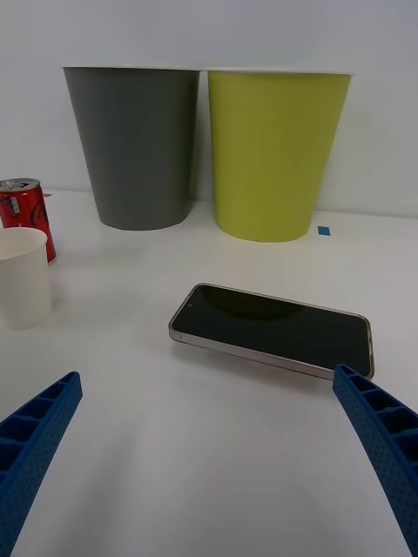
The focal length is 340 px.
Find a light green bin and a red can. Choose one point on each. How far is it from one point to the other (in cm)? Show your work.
Light green bin: at (275, 152), depth ≈ 44.9 cm
Red can: at (25, 213), depth ≈ 39.7 cm
Difference in the image plane ≈ 31.6 cm
Depth difference = 44.9 - 39.7 = 5.2 cm
Straight-line distance = sqrt(difference in the image plane^2 + depth difference^2) = sqrt(31.6^2 + 5.2^2) = 32.0 cm
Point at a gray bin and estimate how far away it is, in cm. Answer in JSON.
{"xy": [138, 147], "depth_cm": 47.9}
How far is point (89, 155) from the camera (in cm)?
50.9
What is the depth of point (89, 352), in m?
0.310
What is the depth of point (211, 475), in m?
0.217
